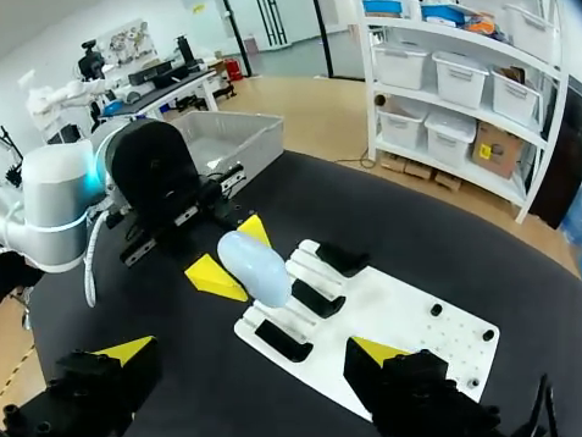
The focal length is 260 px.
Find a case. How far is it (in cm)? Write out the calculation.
Pixel: (251, 269)
Edge pixels: (226, 234), (289, 300)
Size in the image = sqrt((289 - 226)**2 + (300 - 234)**2) = 91 px
Actual size ~ 5.7 cm
Depth = focal length * actual size / size in the image = 260 * 5.7 / 91 = 16.3 cm
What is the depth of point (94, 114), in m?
2.402
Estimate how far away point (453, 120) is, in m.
1.072
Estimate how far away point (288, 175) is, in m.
0.465
